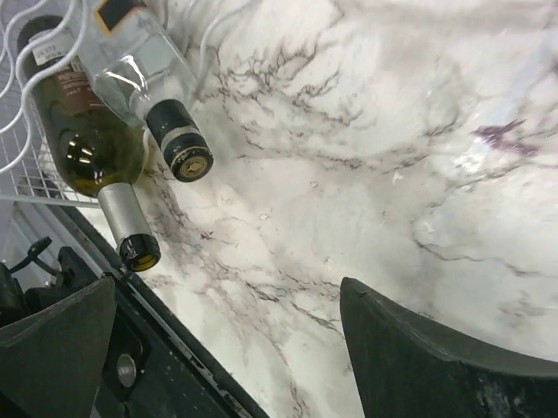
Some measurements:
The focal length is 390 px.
Suppose the bottle at 139,73 is slid to the right in the camera's view while the gripper stays still. Relative to the gripper, is the bottle at 139,73 moving away from it or toward it?
Toward it.

If the camera image were accidentally flipped horizontally twice, which side of the gripper would the dark label at 110,16 be on, right or left?
Left.

Should a planner that only sees the right half of the picture be able to grasp the dark label at 110,16?
No.

If the photo were rotated 360 degrees, which side would the bottle at 139,73 end up on, left or right?
Left.

